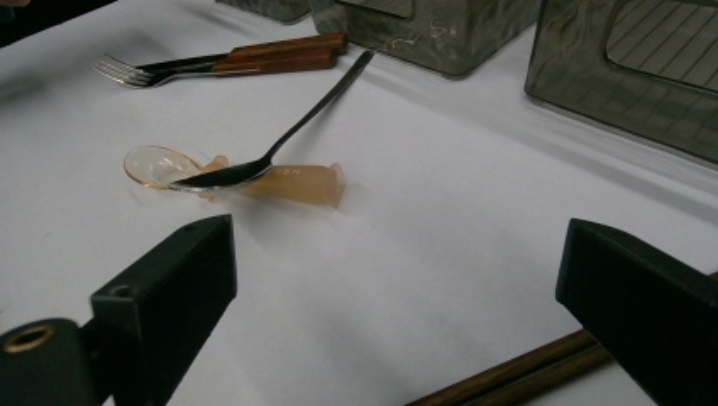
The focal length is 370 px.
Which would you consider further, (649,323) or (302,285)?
(302,285)

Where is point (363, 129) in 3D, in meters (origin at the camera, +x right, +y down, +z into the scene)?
(0.003, -0.043, 0.215)

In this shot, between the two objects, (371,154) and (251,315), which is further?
(371,154)

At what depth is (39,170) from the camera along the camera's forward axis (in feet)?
0.824

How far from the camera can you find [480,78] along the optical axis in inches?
8.92

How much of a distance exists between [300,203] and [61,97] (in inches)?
11.13

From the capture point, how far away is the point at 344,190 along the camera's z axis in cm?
18.7

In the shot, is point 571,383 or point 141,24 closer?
point 571,383

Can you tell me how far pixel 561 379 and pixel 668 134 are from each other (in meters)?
0.121

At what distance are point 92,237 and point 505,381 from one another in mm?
211

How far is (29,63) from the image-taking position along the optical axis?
0.391m

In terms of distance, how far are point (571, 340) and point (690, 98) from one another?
11.0cm

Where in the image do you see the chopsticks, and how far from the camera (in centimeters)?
(517, 369), 12.0 centimeters

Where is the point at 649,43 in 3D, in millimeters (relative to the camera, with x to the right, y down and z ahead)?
(122, -67, 153)

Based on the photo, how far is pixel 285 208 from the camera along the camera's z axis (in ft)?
0.609

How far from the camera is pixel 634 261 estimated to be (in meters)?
0.071

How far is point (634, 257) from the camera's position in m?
0.071

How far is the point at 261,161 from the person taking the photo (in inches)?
7.04
